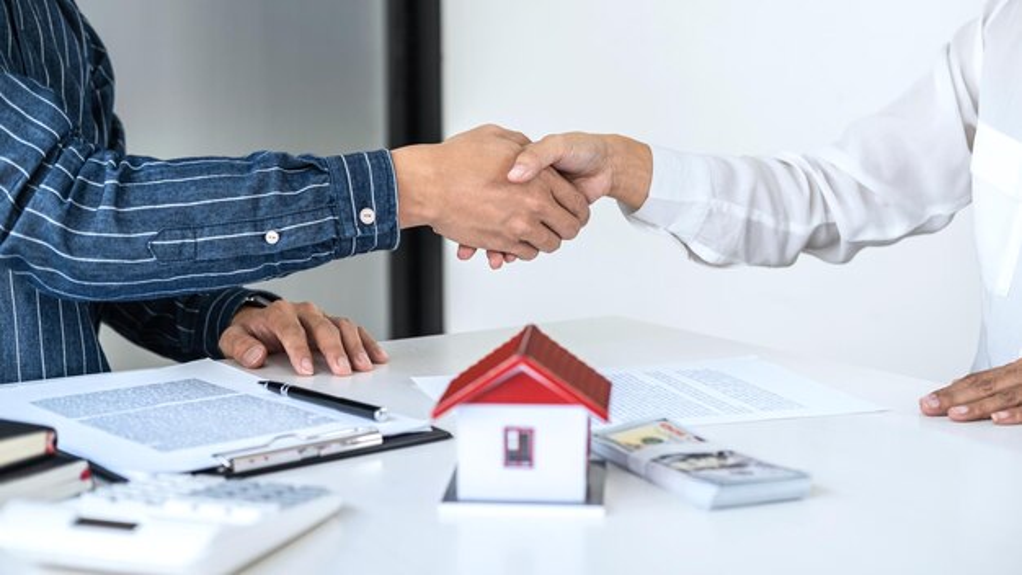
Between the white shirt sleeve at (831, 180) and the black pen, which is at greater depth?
white shirt sleeve

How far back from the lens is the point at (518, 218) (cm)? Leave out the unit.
163

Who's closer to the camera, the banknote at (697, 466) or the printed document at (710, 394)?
banknote

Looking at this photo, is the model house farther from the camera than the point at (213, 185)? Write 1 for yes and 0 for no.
0

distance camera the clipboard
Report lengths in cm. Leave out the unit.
118

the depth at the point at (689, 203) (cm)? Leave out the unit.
169

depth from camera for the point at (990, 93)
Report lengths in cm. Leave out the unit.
165

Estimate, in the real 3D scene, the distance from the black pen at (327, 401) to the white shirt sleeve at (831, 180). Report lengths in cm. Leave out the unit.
65

